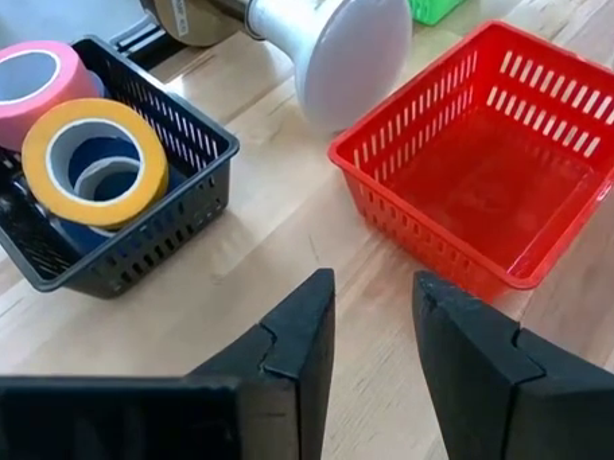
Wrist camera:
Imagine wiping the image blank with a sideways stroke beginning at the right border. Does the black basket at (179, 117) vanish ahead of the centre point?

no

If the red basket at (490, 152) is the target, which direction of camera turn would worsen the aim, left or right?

left

